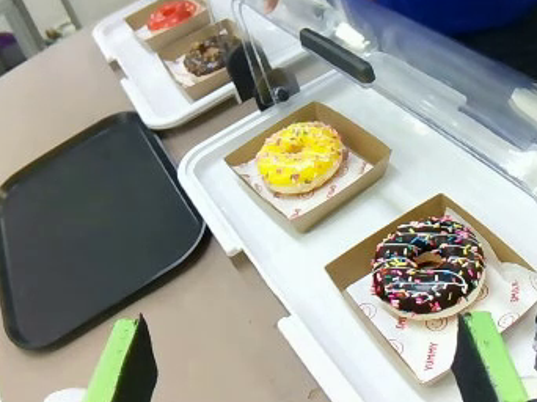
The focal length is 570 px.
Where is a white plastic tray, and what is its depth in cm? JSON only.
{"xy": [162, 105], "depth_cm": 78.1}
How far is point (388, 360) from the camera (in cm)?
42.5
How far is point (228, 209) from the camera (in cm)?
59.5
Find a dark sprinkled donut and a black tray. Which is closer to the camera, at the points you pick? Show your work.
Dark sprinkled donut: pixel (427, 289), depth ≈ 43.2 cm
Black tray: pixel (93, 222), depth ≈ 64.0 cm
Depths: 43.2 < 64.0
Answer: dark sprinkled donut
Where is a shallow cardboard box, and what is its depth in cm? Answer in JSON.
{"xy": [358, 140], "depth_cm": 59.8}
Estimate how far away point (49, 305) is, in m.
0.55
